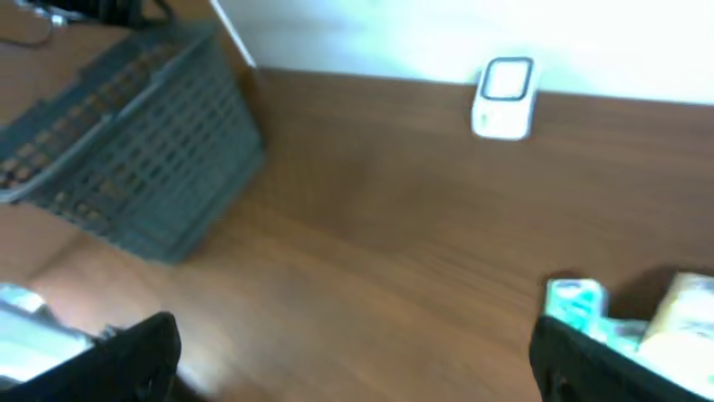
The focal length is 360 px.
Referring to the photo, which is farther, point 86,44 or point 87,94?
point 86,44

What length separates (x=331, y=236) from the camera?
617 mm

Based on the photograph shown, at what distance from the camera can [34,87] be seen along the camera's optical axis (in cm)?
77.2

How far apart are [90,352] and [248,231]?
638mm

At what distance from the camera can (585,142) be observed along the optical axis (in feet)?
1.894

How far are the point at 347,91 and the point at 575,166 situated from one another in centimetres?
53.3

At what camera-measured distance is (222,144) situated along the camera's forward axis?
70.6 centimetres

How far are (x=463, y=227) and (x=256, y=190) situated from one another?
43.1 cm

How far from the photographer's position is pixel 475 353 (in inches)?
17.12

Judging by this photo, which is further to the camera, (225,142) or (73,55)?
(73,55)

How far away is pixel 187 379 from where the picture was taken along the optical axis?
1.749 feet

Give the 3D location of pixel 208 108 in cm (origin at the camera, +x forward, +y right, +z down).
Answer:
(65.5, -26.5, -16.5)

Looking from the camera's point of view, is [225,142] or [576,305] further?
[225,142]

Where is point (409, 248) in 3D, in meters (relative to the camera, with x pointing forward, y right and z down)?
(0.555, 0.086, 0.075)

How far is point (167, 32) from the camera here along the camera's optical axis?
72.2cm

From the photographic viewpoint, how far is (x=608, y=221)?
48.5 centimetres

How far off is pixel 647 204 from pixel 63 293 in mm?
1052
